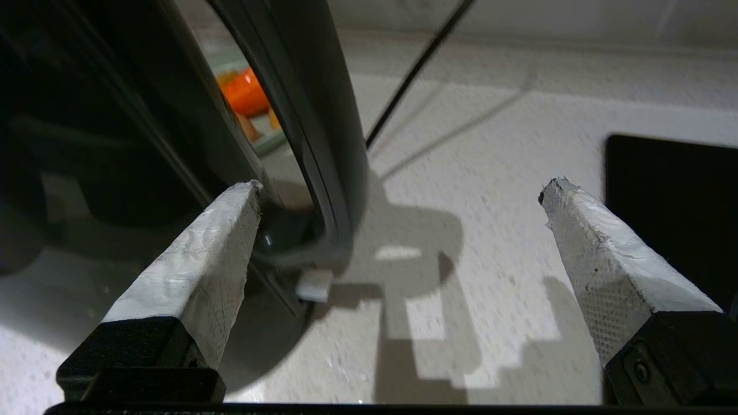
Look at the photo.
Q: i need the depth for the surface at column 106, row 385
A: It's roughly 6.1 cm from the lens.
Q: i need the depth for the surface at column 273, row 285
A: It's roughly 19.8 cm from the lens.
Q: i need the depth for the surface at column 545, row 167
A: It's roughly 32.1 cm from the lens.
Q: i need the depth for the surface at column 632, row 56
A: It's roughly 33.1 cm from the lens.
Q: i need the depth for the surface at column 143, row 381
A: It's roughly 6.2 cm from the lens.
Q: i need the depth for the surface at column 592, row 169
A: It's roughly 31.2 cm from the lens.
